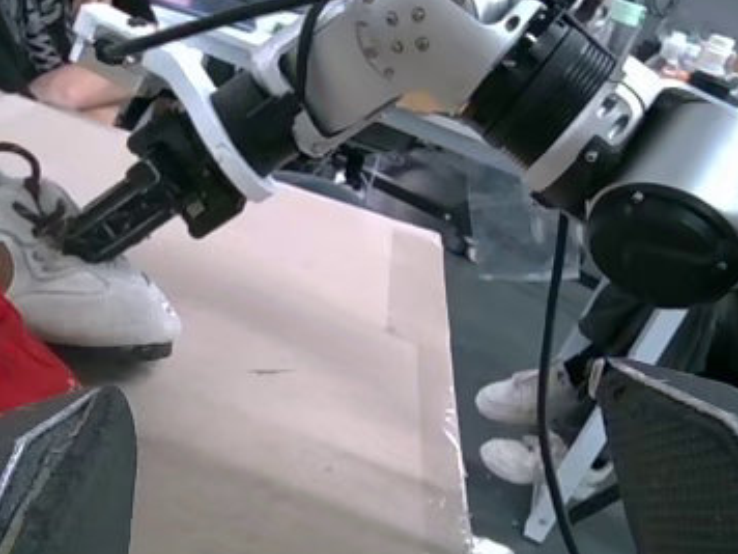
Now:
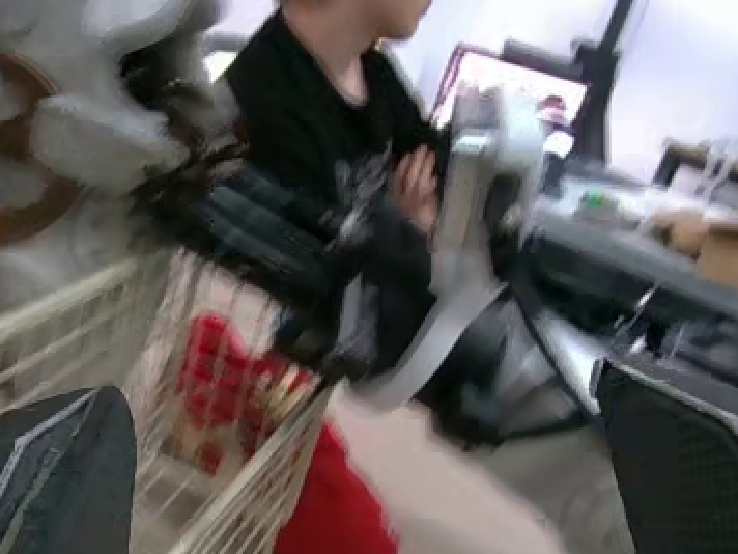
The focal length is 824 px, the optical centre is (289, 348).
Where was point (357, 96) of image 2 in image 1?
out of view
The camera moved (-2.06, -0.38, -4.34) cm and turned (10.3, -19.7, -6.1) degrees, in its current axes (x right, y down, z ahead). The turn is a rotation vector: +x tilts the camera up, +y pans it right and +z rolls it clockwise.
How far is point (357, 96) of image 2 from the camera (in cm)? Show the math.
Match in image 1: out of view, so can't triangulate
Depth by eye ≈ 111.7 cm
